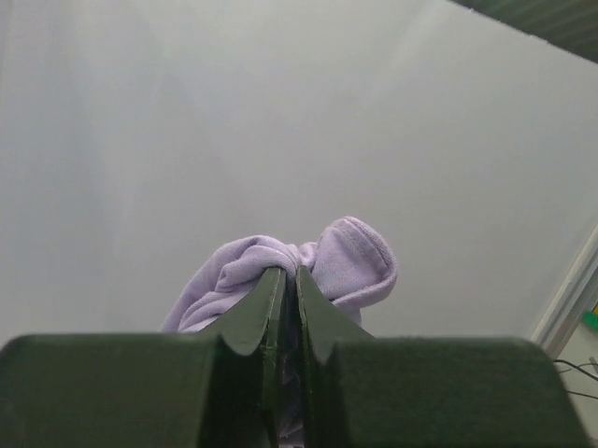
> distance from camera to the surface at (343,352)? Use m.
approximately 0.039 metres
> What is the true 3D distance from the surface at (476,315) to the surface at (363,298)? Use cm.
approximately 68.4 centimetres
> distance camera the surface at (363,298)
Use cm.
approximately 13.0 centimetres
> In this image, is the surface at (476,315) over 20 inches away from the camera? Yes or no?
yes
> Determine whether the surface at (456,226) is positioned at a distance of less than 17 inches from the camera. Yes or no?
no
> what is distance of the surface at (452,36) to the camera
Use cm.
approximately 58.9 centimetres
